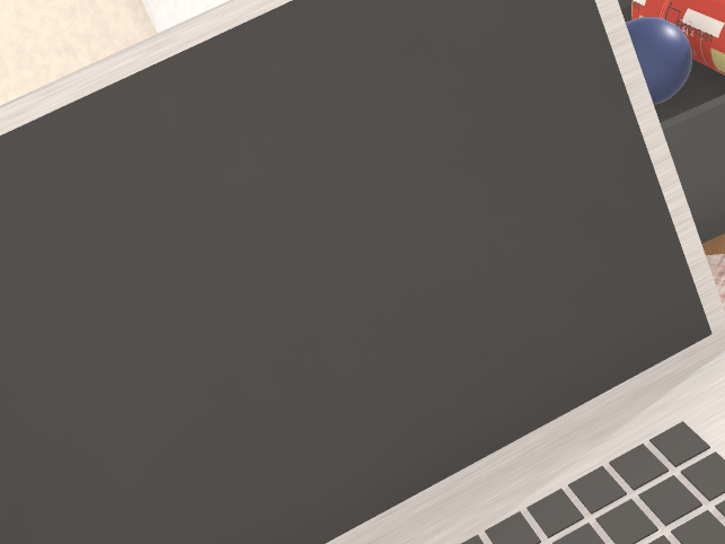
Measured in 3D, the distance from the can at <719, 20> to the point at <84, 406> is 43.9cm.
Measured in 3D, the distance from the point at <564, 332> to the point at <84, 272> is 19.1cm.
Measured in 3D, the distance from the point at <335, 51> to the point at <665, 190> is 14.8cm.
